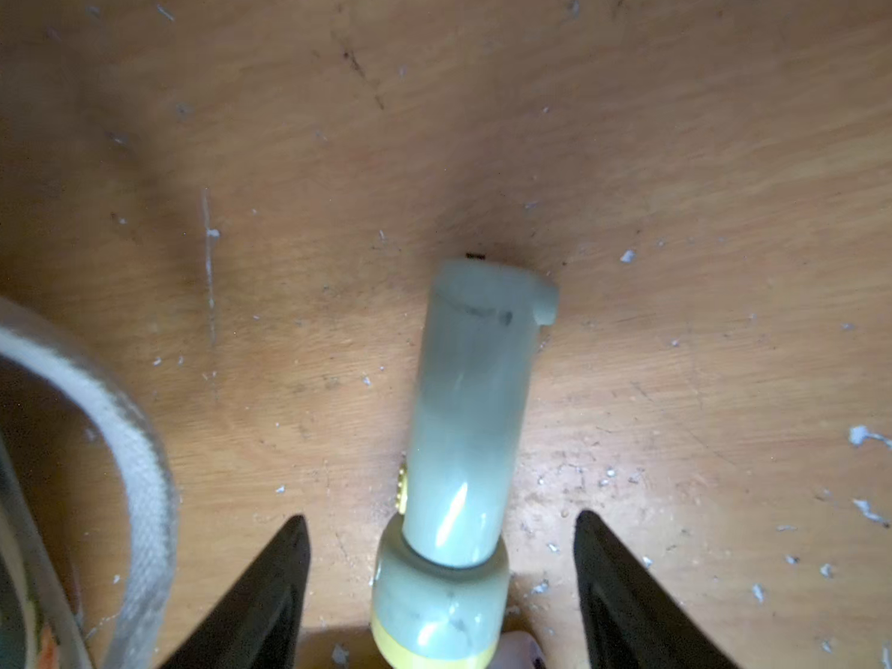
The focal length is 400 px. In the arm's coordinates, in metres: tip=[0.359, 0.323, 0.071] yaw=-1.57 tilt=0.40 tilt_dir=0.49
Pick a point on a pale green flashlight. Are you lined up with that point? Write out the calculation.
Pale green flashlight: at (463, 424)
Spot straight below the gripper: (460, 482)
Gap right in the picture ≈ 0.001 m
Gap up in the picture ≈ 0.016 m
Picture right, in the arm's axes = (cos(yaw), sin(yaw)) = (cos(-1.57), sin(-1.57)) = (0.001, -1.000)
Picture up, in the arm's axes = (-sin(yaw), cos(yaw)) = (1.000, 0.001)
Move = gap right × picture right + gap up × picture up = 0.001 × (0.001, -1.000) + 0.016 × (1.000, 0.001) = (0.016, -0.001) m
New position = tip + move = (0.359, 0.323) + (0.016, -0.001) = (0.375, 0.322) m
Length of the move = √(0.016² + (-0.001)²) = 0.016 m
Lined up (within 0.02 m)? 0.016 < 0.02, so yes
